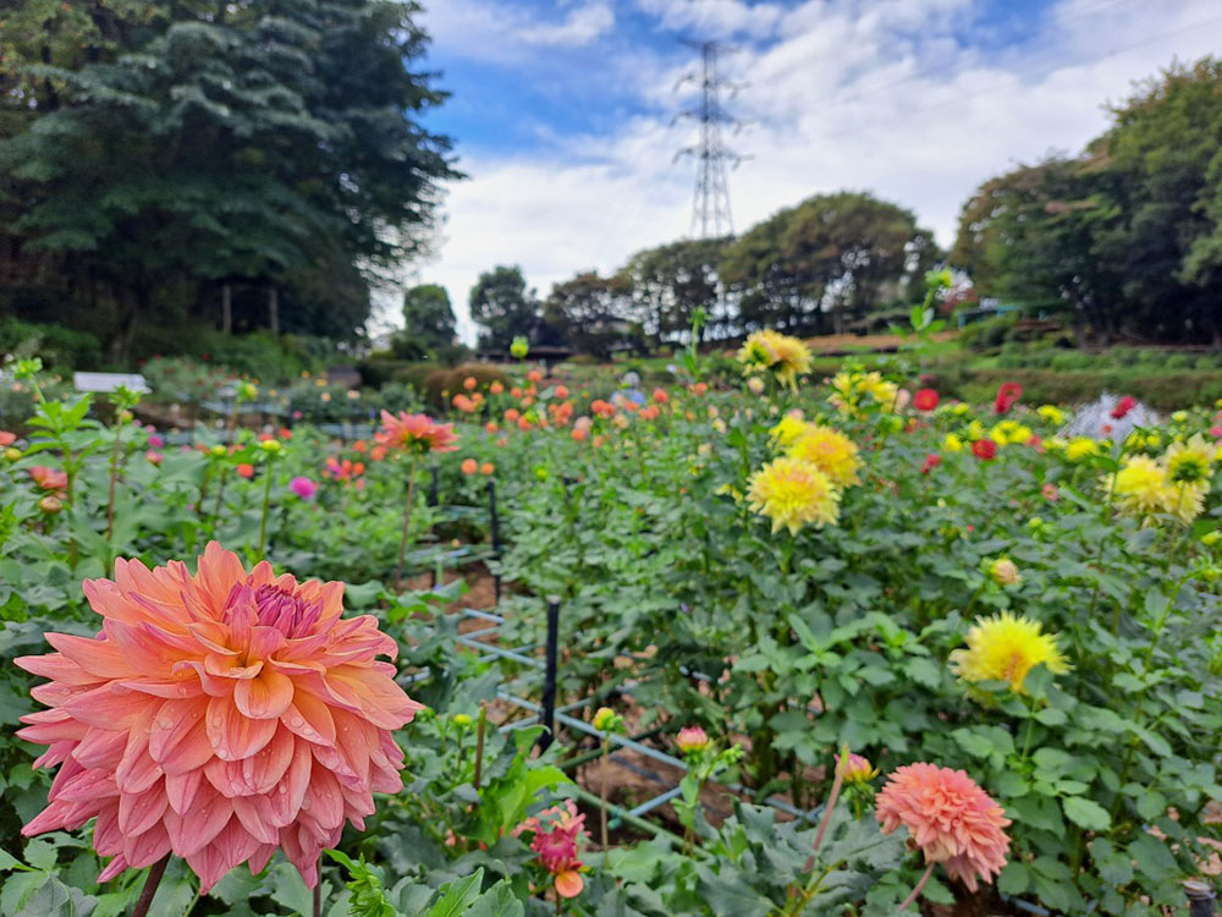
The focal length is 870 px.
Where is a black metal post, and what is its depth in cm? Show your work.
Pixel: (550, 675)
Endpoints: (546, 750), (555, 596)
Size in the image = √((555 - 546)² + (750 - 596)²) = 154 px
Physical size ≈ 24.7 cm
Depth = focal length × physical size / size in the image = 870 × 24.7 / 154 = 139.5 cm
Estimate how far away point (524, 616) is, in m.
1.954
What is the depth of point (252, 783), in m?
0.509
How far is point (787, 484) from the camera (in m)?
1.355
